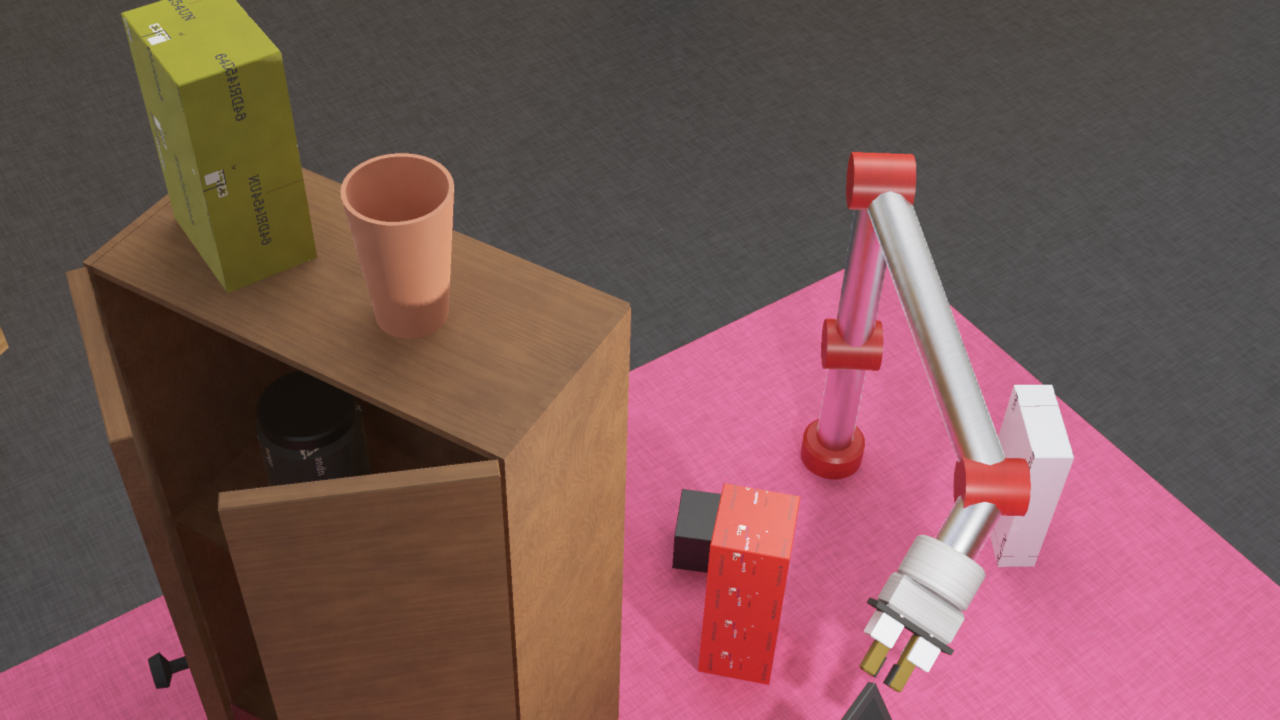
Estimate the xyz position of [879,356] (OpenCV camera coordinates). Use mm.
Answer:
(244, -4, 1508)

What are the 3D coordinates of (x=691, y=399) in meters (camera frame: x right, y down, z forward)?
(0.060, 0.046, 1.718)

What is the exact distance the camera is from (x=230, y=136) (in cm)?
92.0

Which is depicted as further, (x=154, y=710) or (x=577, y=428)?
(x=154, y=710)

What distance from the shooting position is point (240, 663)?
1.406 metres

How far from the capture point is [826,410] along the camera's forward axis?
158.8 cm

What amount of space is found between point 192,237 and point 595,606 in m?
0.424

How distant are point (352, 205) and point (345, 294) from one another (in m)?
0.093

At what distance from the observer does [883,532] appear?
159.2cm

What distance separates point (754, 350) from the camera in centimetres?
177.6

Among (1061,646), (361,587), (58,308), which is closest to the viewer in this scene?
(361,587)

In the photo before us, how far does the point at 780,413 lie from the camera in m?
1.707

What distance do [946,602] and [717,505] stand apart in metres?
0.311

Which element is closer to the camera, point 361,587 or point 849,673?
point 361,587

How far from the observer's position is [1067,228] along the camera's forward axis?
2888 mm

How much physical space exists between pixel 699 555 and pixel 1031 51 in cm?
214.5

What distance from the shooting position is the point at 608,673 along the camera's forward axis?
129.3cm

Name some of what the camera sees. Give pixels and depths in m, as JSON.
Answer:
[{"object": "box", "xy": [746, 582], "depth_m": 1.345}]
